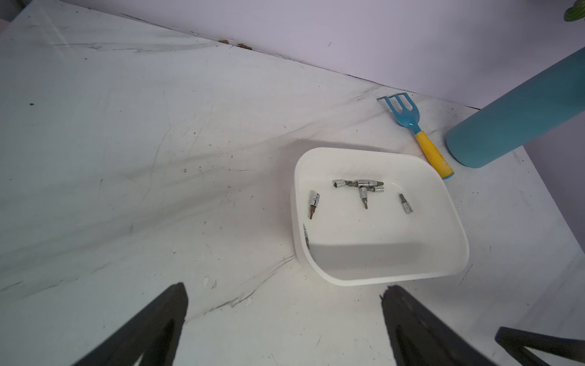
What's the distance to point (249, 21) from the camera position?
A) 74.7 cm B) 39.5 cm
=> B
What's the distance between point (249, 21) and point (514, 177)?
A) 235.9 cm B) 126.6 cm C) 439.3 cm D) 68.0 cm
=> D
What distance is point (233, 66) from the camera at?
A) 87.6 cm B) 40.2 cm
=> B
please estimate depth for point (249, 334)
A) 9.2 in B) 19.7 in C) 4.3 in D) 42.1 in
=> A
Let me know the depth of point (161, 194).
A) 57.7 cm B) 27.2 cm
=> B
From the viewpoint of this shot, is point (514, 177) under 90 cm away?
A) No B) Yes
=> B
